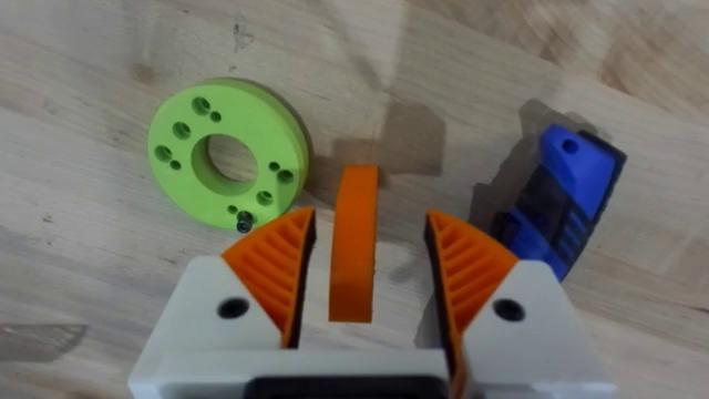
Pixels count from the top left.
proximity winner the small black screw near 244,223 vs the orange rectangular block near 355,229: the orange rectangular block
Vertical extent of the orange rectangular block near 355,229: 9.5 cm
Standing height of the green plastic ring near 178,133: 2.1 cm
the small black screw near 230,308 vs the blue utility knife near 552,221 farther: the blue utility knife
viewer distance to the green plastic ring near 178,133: 22.3 cm
